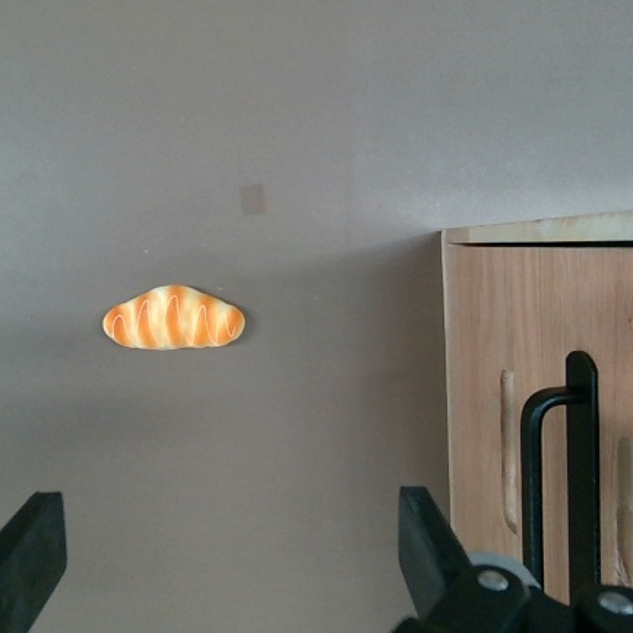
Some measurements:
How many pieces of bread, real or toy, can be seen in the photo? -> Just one
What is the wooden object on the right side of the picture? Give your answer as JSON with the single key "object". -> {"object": "cabinet"}
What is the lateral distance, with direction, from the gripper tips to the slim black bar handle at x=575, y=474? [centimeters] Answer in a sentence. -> The TCP must translate sideways to align with the slim black bar handle at x=575, y=474, by 19 centimetres to the right.
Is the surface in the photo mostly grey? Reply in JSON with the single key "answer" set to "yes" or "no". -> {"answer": "yes"}
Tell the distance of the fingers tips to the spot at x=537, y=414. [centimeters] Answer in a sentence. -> From the end effector fingertips to the spot at x=537, y=414 it is 21 centimetres.
